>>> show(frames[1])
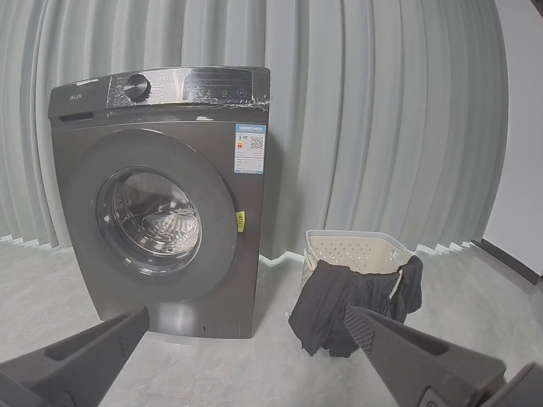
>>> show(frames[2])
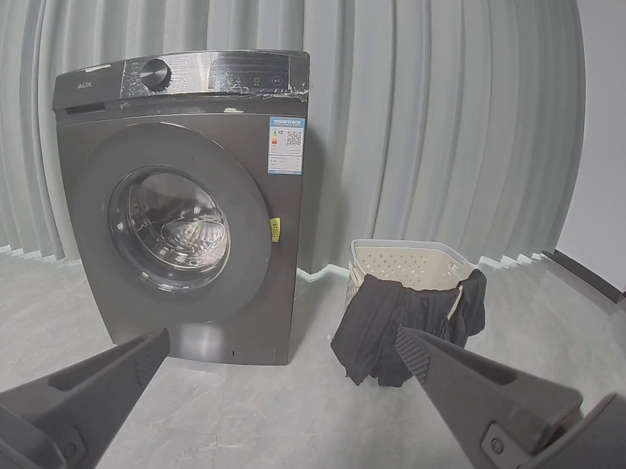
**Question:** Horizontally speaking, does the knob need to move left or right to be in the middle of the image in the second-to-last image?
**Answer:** Right

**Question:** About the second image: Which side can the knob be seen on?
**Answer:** Left

